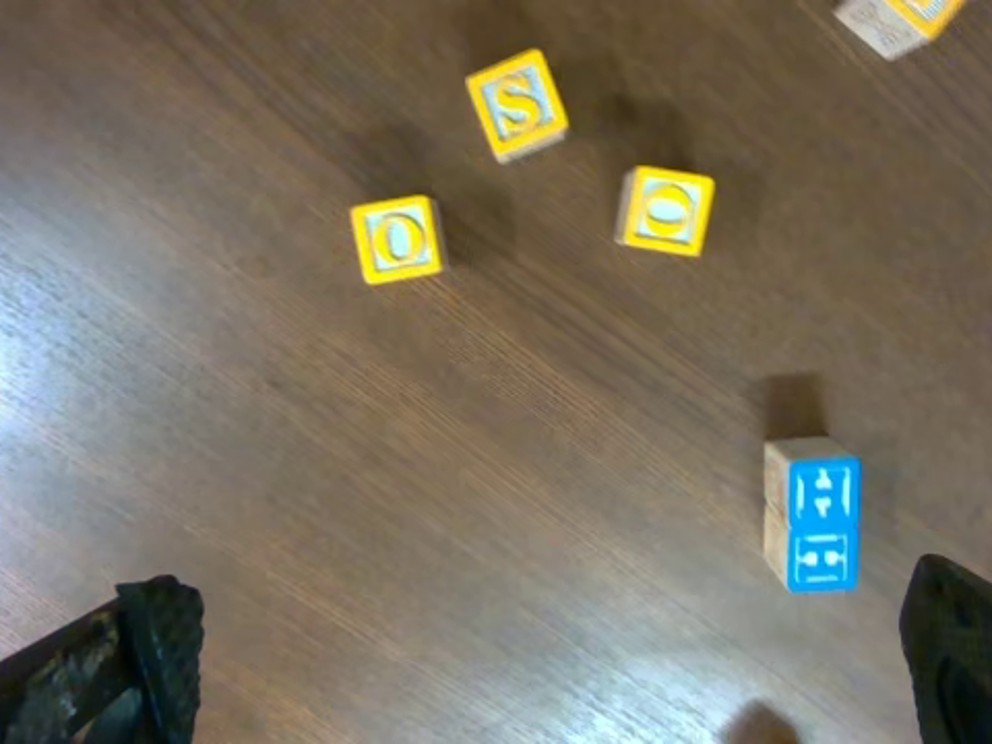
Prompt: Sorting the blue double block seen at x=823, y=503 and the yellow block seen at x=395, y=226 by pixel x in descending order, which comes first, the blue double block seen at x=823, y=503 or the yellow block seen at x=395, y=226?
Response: the blue double block

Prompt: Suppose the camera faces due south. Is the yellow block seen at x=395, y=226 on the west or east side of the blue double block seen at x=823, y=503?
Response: east

